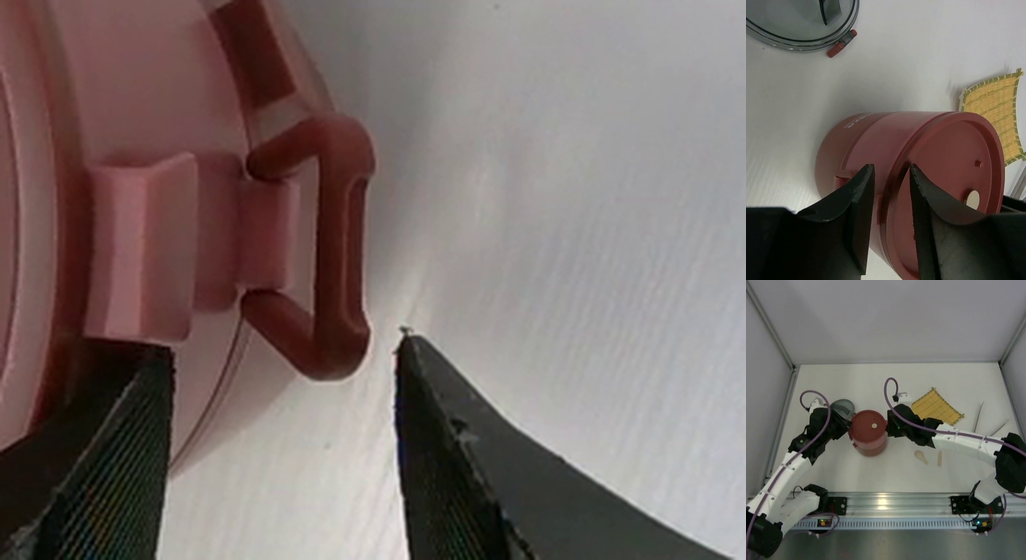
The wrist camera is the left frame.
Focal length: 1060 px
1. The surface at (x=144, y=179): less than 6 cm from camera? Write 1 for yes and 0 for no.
0
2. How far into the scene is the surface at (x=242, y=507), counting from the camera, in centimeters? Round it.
Looks like 30 cm.
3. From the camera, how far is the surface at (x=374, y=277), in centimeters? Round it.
28 cm.
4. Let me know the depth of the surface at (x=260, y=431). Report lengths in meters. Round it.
Around 0.29 m.
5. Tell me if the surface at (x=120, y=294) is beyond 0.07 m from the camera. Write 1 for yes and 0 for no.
1
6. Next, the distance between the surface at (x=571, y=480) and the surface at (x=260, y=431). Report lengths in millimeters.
That's roughly 197 mm.
